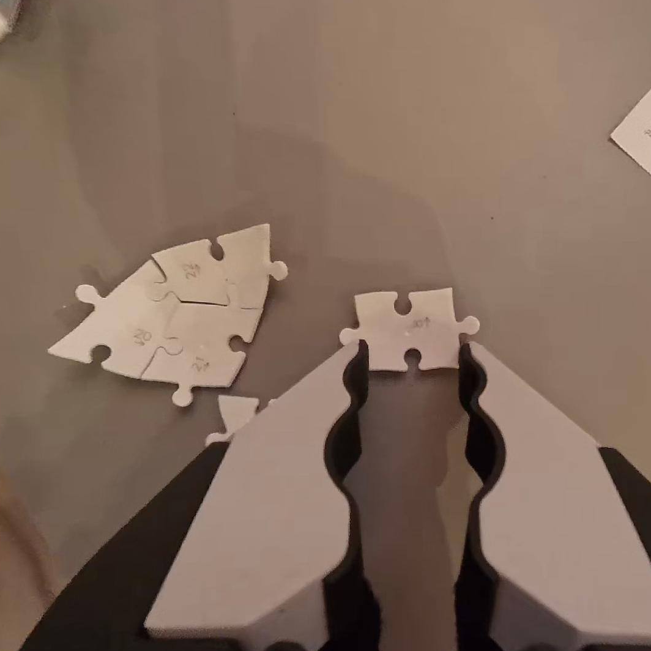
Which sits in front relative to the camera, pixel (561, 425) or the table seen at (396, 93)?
Pixel (561, 425), by the look of it.

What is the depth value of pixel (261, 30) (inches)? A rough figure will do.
It's roughly 7 inches from the lens.

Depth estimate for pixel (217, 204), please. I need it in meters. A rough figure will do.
Roughly 0.18 meters from the viewpoint.

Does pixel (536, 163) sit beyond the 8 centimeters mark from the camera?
Yep

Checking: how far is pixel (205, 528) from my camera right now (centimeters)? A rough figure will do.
The depth is 8 centimeters.

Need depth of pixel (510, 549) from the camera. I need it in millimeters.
Its depth is about 66 millimeters.

